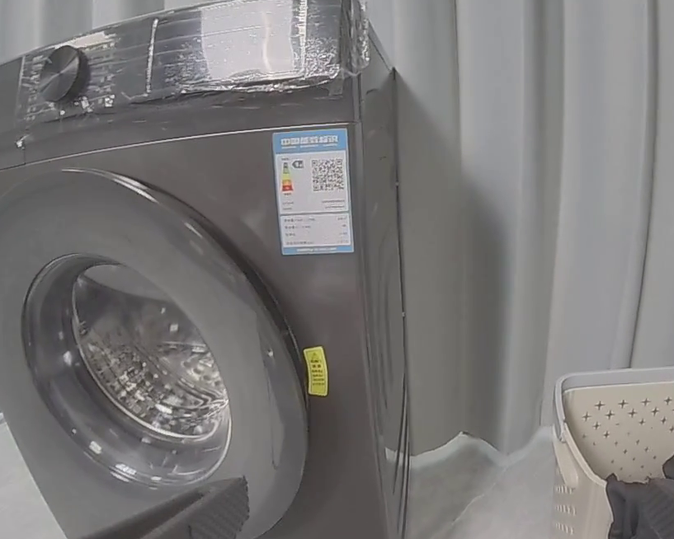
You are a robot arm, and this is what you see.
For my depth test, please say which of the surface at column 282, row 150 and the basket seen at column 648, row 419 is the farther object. That's the basket seen at column 648, row 419.
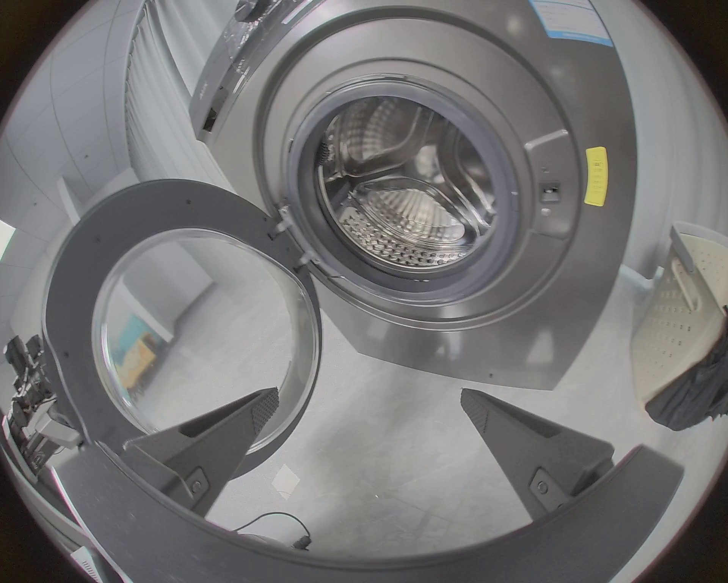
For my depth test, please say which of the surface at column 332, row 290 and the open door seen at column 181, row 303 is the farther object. That's the open door seen at column 181, row 303.
